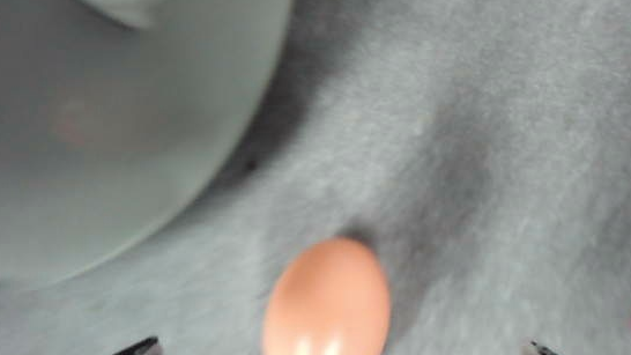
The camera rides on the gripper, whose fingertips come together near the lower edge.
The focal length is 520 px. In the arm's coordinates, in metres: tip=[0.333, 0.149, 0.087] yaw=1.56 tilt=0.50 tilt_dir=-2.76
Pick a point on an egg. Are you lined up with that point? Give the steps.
Egg: at (326, 322)
Where the gripper would land: (375, 339)
Offset right in the image ≈ -0.015 m
Offset up in the image ≈ 0.006 m
Image right, in the arm's axes = (cos(yaw), sin(yaw)) = (cos(1.56), sin(1.56)) = (0.011, 1.000)
Image up, in the arm's axes = (-sin(yaw), cos(yaw)) = (-1.000, 0.011)
Move = offset right · image right + offset up · image up = -0.015 · (0.011, 1.000) + 0.006 · (-1.000, 0.011) = (-0.006, -0.015) m
Goal = tip + move = (0.333, 0.149) + (-0.006, -0.015) = (0.327, 0.134) m
Length of the move = √((-0.006)² + (-0.015)²) = 0.016 m
Lined up (within 0.02 m)? 0.016 < 0.02, so yes
